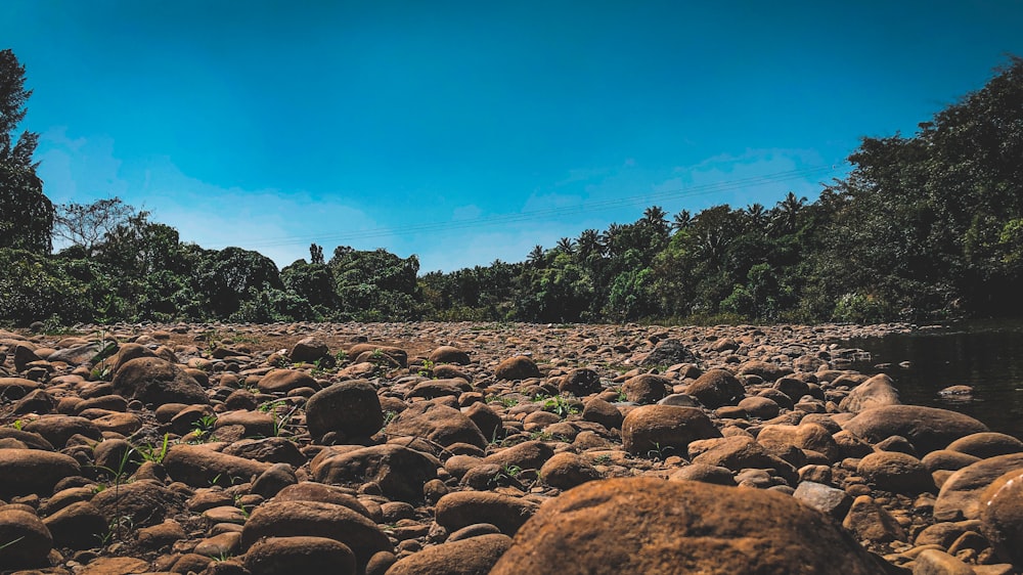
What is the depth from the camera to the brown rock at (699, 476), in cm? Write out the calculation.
Opposite edges: (670, 474), (735, 481)
Actual size across the line of sight ~ 37.2 cm
Size in the image = sqrt((735 - 670)**2 + (481 - 474)**2) = 65 px
Focal length ~ 580 px
Depth = focal length * actual size / size in the image = 580 * 37.2 / 65 = 331.9 cm
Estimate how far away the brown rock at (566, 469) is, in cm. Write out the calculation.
Opposite edges: (539, 479), (591, 462)
Actual size across the line of sight ~ 32.7 cm
Size in the image = sqrt((591 - 539)**2 + (479 - 462)**2) = 55 px
Depth = focal length * actual size / size in the image = 580 * 32.7 / 55 = 344.8 cm
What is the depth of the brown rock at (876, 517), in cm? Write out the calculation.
Opposite edges: (854, 498), (901, 541)
Actual size across the line of sight ~ 31.3 cm
Size in the image = sqrt((901 - 854)**2 + (541 - 498)**2) = 64 px
Depth = focal length * actual size / size in the image = 580 * 31.3 / 64 = 283.7 cm
